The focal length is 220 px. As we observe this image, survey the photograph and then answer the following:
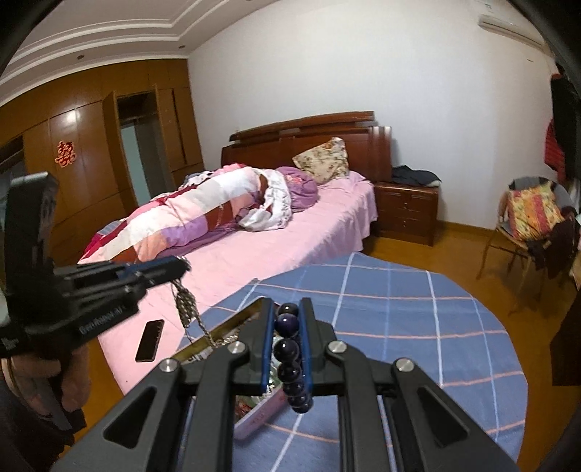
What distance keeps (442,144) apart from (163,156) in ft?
10.470

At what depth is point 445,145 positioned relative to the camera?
137.5 cm

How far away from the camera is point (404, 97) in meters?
1.371

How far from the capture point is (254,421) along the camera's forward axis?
19.7 centimetres

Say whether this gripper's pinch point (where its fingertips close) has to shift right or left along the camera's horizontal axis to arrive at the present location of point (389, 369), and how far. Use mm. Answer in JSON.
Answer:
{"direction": "right", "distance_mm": 38}

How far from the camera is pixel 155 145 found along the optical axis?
8.230 ft

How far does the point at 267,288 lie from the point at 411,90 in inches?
78.99

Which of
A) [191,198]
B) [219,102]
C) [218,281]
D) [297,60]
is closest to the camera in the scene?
[218,281]

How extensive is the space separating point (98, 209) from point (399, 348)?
2.833 metres

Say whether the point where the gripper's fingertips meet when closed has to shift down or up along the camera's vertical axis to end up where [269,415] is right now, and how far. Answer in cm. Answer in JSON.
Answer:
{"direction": "down", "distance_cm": 17.0}

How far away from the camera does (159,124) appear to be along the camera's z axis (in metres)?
2.276

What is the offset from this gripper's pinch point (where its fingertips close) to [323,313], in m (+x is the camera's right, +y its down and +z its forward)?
(0.070, 0.078, 0.247)

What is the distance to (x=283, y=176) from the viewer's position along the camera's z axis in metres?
1.347

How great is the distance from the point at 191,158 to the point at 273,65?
5.770 feet

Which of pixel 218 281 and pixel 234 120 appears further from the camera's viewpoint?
pixel 234 120

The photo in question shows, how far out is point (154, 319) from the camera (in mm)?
613

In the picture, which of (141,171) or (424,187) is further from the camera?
(141,171)

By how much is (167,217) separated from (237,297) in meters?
0.723

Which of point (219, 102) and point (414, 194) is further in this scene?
point (219, 102)

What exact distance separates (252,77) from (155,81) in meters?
1.423

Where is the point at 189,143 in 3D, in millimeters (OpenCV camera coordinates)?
(-1374, -1527, 2777)

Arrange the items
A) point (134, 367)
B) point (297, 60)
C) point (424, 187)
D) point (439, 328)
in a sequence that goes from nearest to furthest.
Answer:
point (439, 328)
point (134, 367)
point (424, 187)
point (297, 60)

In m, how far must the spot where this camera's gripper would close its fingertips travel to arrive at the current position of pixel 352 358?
0.063

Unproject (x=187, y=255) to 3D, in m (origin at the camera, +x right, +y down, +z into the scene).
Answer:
(-0.455, 0.036, 0.986)

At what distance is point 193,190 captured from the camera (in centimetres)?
103.7

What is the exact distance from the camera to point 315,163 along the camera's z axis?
5.647 ft

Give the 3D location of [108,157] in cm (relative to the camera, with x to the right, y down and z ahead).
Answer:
(-204.3, -106.0, 183.6)
